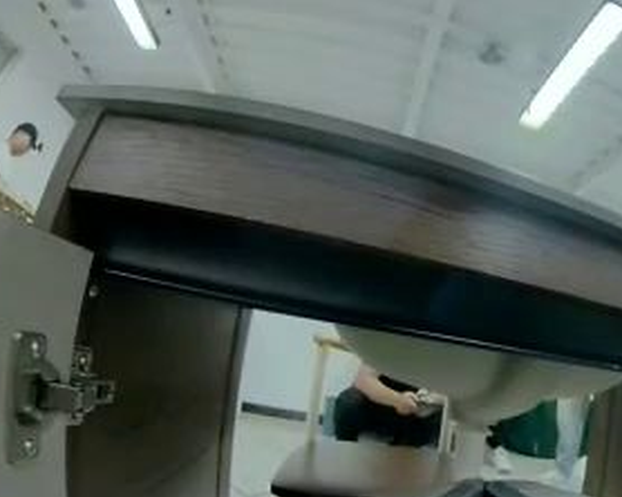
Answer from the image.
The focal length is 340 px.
In this image, the depth of pixel (x=419, y=359) is roughly 30 cm.
As far as I can tell, pixel (x=466, y=106) is 267 cm from the camera.
Of pixel (x=347, y=321) and pixel (x=517, y=160), the camera is closer to pixel (x=347, y=321).
Pixel (x=334, y=278) appears at a camera distance of 18 cm.
The camera's distance to pixel (x=379, y=310) comes out to 18 cm.
Pixel (x=231, y=39) sits 294 cm from the camera.
The estimated distance from pixel (x=419, y=359) to pixel (x=379, y=310) is 16 cm.
